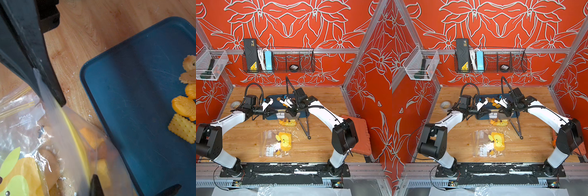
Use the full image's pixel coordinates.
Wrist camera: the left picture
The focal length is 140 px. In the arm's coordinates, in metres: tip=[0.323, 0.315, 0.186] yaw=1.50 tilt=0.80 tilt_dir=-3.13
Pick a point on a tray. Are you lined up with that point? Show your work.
Tray: pixel (131, 92)
Spot straight below the gripper: (98, 165)
Offset right in the image ≈ 0.069 m
Offset up in the image ≈ 0.131 m
Image right, in the arm's axes = (cos(yaw), sin(yaw)) = (cos(1.50), sin(1.50)) = (0.071, 0.997)
Image up, in the arm's axes = (-sin(yaw), cos(yaw)) = (-0.997, 0.071)
Move = offset right × image right + offset up × image up = 0.069 × (0.071, 0.997) + 0.131 × (-0.997, 0.071) = (-0.126, 0.078) m
New position = tip + move = (0.323, 0.315) + (-0.126, 0.078) = (0.197, 0.393) m
Length of the move = √((-0.126)² + 0.078²) = 0.148 m
Lined up (within 0.02 m)? 0.148 ≥ 0.02, so no
